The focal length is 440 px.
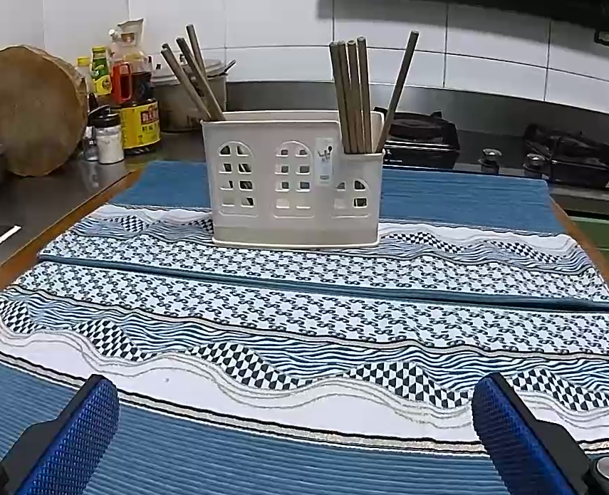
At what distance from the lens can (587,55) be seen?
1053mm

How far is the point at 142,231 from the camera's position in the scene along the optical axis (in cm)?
53.5

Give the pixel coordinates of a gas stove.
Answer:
(541, 154)

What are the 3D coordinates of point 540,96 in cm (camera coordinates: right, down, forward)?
(72.0, -46.1, 114.5)

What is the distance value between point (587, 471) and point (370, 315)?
1.054 ft

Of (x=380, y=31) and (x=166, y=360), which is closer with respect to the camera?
(x=166, y=360)

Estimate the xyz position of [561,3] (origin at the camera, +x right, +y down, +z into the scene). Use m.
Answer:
(0.737, -0.696, 0.952)

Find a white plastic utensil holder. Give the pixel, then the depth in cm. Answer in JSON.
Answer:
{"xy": [295, 186], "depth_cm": 46.0}

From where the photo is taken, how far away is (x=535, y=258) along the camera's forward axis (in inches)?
18.21

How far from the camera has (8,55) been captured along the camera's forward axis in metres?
0.725

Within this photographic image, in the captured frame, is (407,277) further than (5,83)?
No

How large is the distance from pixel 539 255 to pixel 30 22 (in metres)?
1.150

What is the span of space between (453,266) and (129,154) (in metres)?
0.799

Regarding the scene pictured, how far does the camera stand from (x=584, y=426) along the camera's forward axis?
25.1 cm

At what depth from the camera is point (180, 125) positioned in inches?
43.90

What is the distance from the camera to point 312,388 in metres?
0.304

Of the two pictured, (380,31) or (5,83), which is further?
(380,31)

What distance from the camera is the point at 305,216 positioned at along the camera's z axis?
1.560 feet

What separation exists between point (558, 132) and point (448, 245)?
2.676 ft
